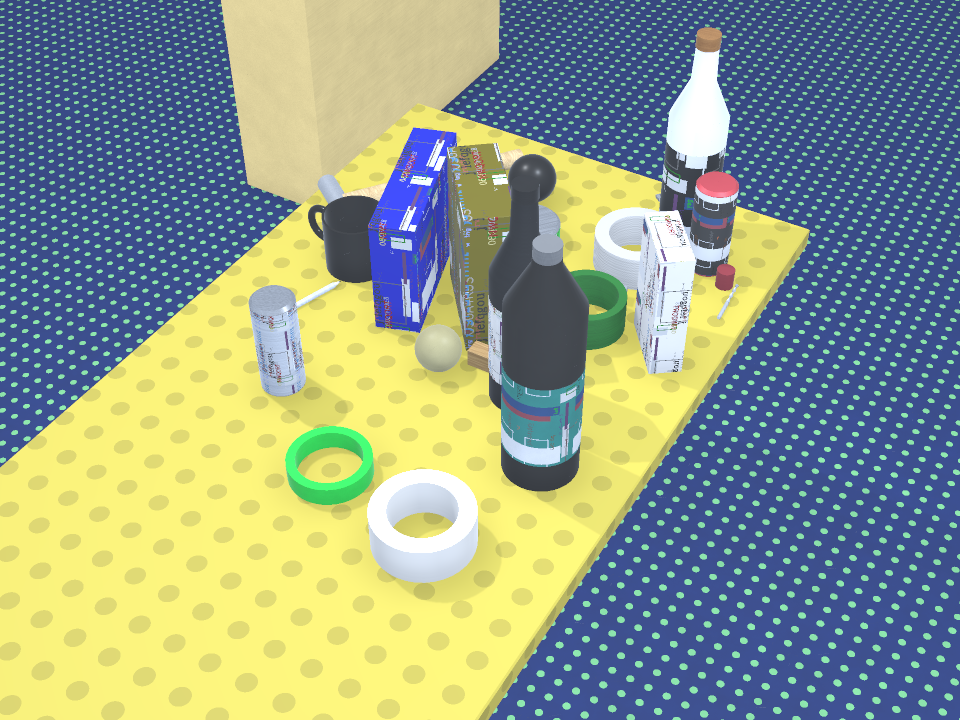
* **camera range to the cylinder at column 725, row 277:** 1.74 metres.
* **the spot at column 435, row 334 to the mug at column 342, row 246 straight line:** 0.21 metres.
* **camera range to the bottle at column 543, row 371:** 1.38 metres.
* **est. distance the cylinder at column 725, row 277 to the bottle at column 543, row 371:** 0.45 metres.
